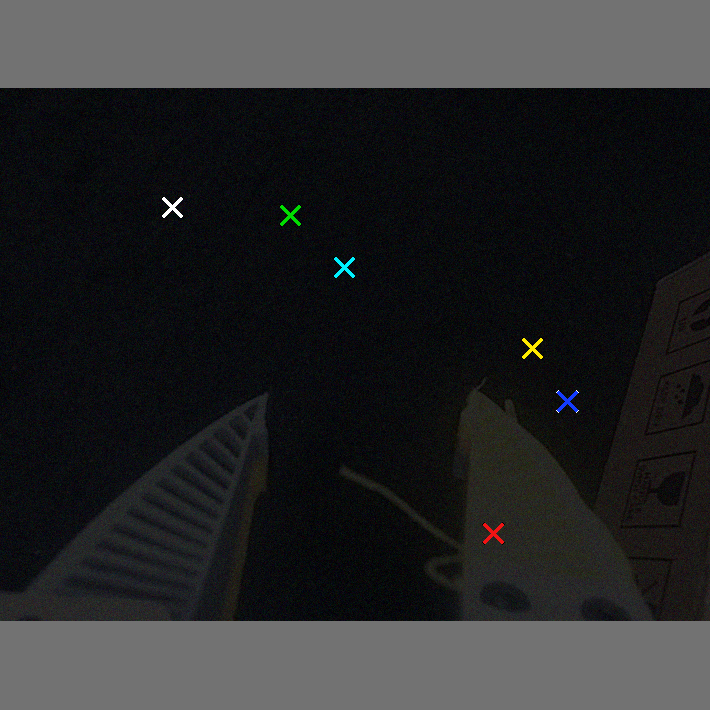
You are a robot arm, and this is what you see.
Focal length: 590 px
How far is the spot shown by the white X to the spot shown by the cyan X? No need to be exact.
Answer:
Around 0.06 m, point to point.
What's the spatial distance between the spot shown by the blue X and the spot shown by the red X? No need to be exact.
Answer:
Close to 0.12 m.
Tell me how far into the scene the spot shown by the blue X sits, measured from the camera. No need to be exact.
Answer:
Looks like 0.21 m.
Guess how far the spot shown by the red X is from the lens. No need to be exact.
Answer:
The depth is 0.10 m.
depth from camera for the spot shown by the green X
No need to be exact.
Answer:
Looks like 0.20 m.
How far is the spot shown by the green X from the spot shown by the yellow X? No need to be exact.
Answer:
0.10 m or so.
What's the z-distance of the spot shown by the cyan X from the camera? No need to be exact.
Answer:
About 0.20 m.
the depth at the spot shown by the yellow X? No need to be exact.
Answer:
Roughly 0.21 m.
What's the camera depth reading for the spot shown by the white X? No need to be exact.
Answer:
It's 0.19 m away.
